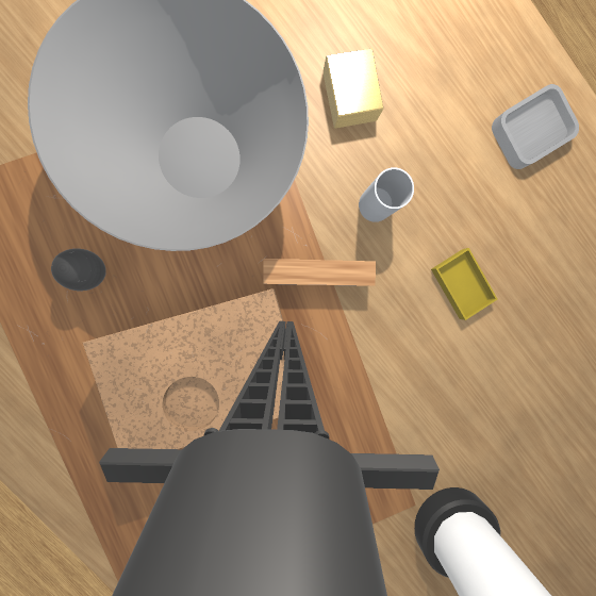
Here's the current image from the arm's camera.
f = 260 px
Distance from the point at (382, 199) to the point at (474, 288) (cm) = 14.4
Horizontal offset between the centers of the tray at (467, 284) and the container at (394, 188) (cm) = 13.2
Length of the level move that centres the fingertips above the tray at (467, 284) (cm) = 20.2
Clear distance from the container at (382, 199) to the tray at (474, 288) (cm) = 7.6
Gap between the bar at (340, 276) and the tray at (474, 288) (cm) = 7.1
